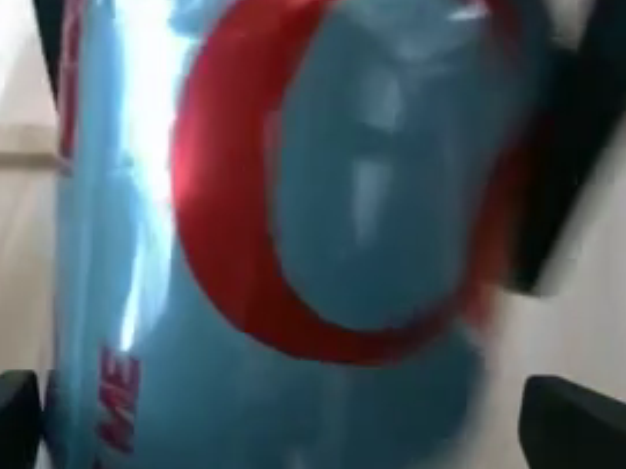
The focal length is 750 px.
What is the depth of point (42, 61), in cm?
46.3
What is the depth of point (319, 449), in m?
0.08
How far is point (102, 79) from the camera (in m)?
0.08
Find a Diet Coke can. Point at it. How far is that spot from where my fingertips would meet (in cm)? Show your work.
Where the fingertips would meet: at (283, 405), depth ~ 11.0 cm
Diet Coke can: at (308, 33), depth ~ 6.9 cm
Ahead = object depth - fingertip depth = 6.9 - 11.0 = -4.1 cm
Right of the fingertips ~ -0.1 cm
Down from the fingertips ~ -4.1 cm
Distance = sqrt(ahead**2 + right**2 + down**2) = sqrt((-4.1)**2 + (-0.1)**2 + (-4.1)**2) = 5.8 cm
